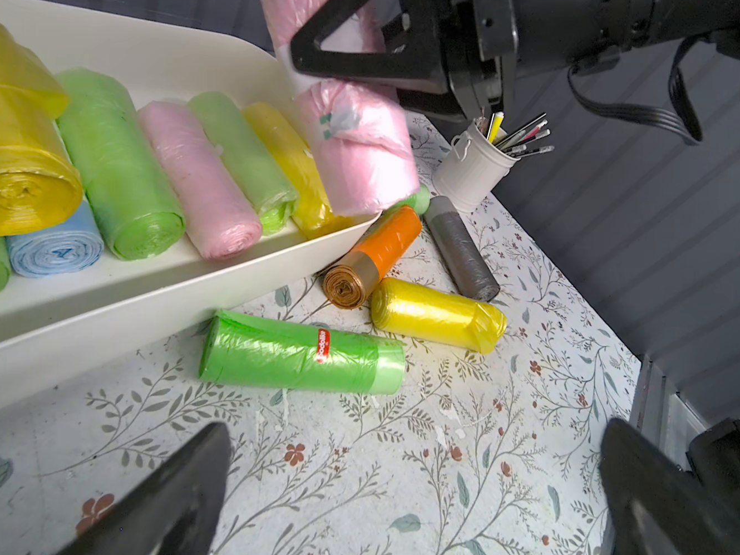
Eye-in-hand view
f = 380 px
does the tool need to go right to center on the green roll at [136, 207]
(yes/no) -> no
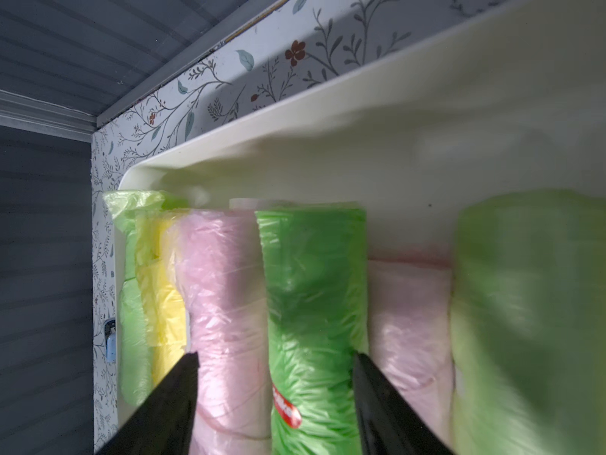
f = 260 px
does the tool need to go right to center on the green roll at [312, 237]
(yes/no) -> yes
